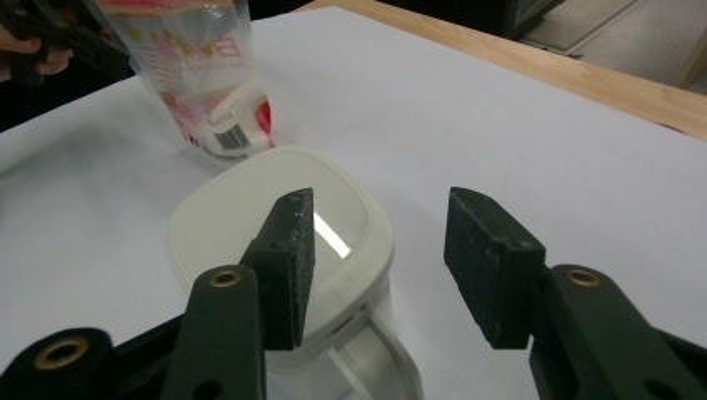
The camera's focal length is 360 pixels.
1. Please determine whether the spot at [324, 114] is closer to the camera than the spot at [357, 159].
No.
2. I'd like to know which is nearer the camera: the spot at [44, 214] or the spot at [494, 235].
Of the spot at [44, 214] and the spot at [494, 235], nearest the camera position is the spot at [494, 235].
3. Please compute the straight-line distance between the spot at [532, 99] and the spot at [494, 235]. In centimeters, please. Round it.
The distance of the spot at [532, 99] from the spot at [494, 235] is about 32 cm.
